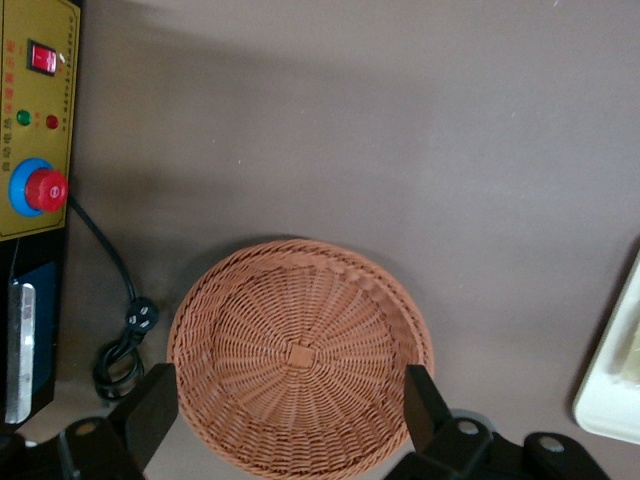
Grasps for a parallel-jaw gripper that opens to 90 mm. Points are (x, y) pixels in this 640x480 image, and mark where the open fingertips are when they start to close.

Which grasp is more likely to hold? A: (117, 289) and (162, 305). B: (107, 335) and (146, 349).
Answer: B

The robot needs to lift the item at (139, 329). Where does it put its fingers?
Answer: [[106, 332], [150, 348]]

